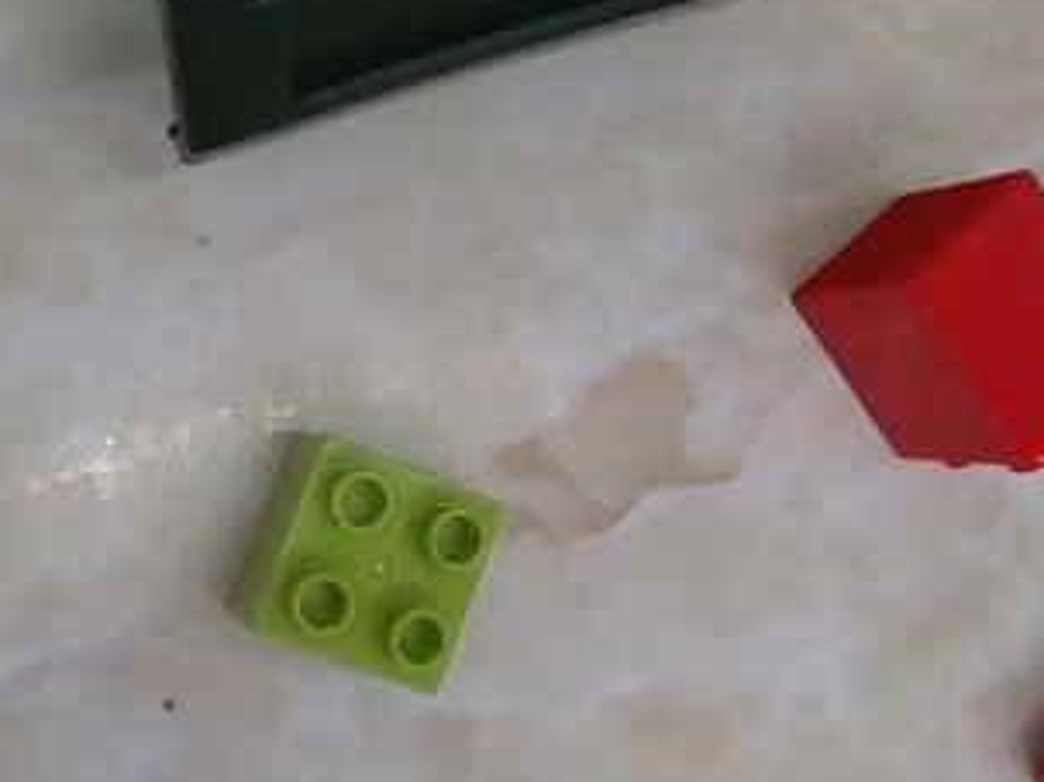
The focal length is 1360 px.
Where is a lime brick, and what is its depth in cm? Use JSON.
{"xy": [373, 559], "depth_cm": 20.5}
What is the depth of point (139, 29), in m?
0.213
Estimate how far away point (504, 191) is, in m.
0.230
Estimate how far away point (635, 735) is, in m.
0.239
